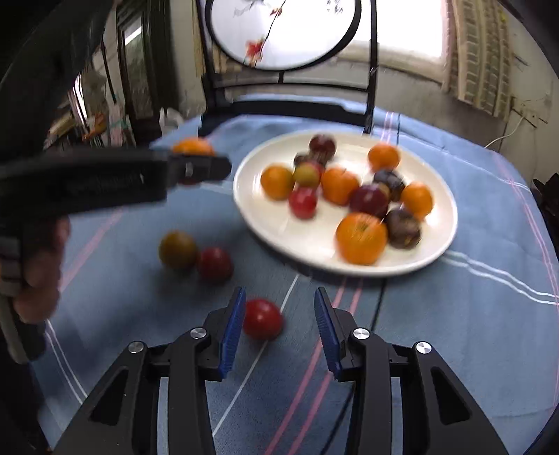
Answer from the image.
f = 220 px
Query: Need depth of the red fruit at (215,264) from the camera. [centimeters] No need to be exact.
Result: 17
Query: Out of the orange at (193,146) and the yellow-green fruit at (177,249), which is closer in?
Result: orange
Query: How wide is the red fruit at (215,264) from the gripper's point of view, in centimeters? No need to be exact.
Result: 3
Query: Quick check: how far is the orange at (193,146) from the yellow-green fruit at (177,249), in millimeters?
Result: 93
